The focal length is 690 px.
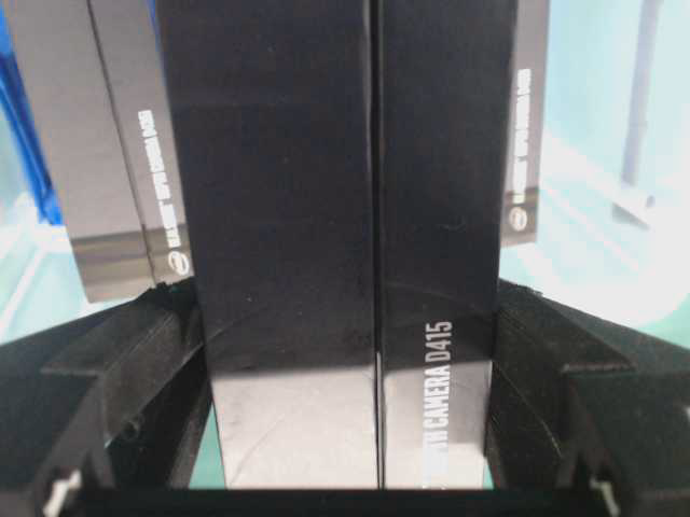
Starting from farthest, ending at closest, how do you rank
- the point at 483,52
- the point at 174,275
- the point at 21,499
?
the point at 174,275 → the point at 483,52 → the point at 21,499

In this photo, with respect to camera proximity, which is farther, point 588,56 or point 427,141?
point 588,56

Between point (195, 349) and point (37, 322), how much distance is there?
0.231 m

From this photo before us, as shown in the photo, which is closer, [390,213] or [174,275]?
[390,213]

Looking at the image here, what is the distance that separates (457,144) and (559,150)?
292 mm

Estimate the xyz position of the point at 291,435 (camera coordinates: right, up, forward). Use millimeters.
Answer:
(-8, -35, 132)

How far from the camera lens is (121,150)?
279mm

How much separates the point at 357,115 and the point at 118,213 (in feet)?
0.677

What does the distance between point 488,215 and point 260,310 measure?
4.3 cm

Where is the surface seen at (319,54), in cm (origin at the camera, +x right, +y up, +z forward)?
(-0.2, 3.0, 10.5)

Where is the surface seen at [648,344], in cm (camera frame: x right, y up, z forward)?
(4.7, -1.4, 10.3)

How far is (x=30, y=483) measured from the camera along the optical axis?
8.6 centimetres

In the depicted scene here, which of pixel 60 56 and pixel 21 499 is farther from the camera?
pixel 60 56

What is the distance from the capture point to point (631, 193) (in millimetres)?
330

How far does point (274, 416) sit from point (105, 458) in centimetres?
4.1

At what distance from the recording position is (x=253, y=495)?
77 mm

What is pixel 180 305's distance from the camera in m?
0.127

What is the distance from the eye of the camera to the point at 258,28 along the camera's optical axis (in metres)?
0.102

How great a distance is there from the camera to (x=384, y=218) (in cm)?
11.7

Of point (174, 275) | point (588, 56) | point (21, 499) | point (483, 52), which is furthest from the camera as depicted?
point (588, 56)

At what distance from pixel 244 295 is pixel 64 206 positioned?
195 millimetres

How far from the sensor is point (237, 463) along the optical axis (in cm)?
13.4

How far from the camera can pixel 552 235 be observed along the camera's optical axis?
0.350 m
